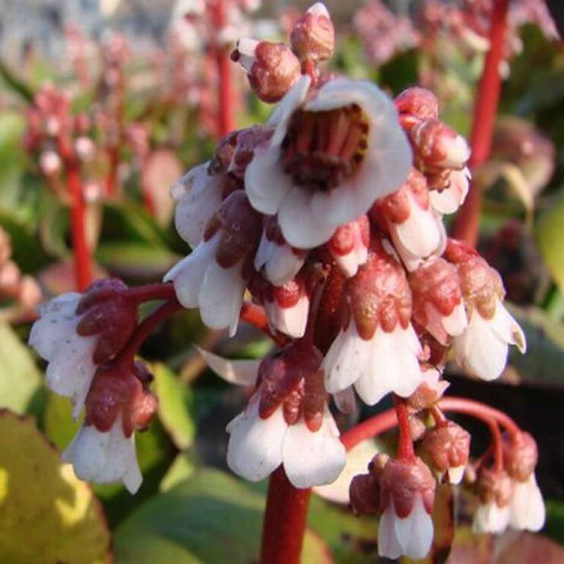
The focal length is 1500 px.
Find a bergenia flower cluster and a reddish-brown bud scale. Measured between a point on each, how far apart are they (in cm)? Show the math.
Bergenia flower cluster: at (318, 295), depth ~ 17.6 cm
Reddish-brown bud scale: at (379, 295), depth ~ 16.5 cm
Offset across the image ~ 0.7 cm
Depth offset = 17.6 - 16.5 = 1.1 cm
Distance = sqrt(offset across the image**2 + depth offset**2) = sqrt(0.7**2 + 1.1**2) = 1.3 cm
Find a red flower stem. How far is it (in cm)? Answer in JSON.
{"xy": [444, 405], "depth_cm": 20.7}
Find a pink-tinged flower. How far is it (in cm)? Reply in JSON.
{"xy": [328, 158], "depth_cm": 16.2}
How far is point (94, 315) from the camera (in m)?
0.181
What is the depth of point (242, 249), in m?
0.167
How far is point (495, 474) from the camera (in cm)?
21.1
